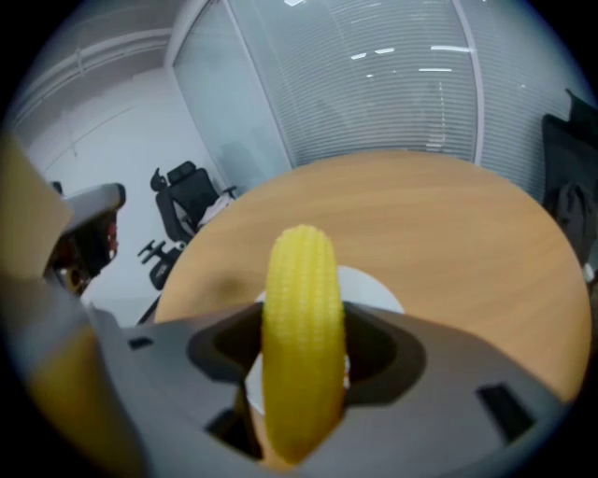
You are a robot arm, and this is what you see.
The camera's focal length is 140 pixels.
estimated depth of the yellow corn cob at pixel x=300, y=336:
0.07 m
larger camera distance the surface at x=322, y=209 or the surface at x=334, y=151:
the surface at x=334, y=151
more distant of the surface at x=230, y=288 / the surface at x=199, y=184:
the surface at x=199, y=184
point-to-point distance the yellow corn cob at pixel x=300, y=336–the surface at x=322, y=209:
0.25 m
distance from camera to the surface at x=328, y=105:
0.56 m
